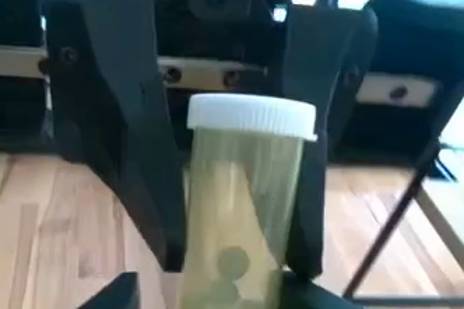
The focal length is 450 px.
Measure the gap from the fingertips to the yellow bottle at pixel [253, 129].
Around 4.1 cm to the yellow bottle at pixel [253, 129].
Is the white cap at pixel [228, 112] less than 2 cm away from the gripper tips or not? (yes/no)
No.
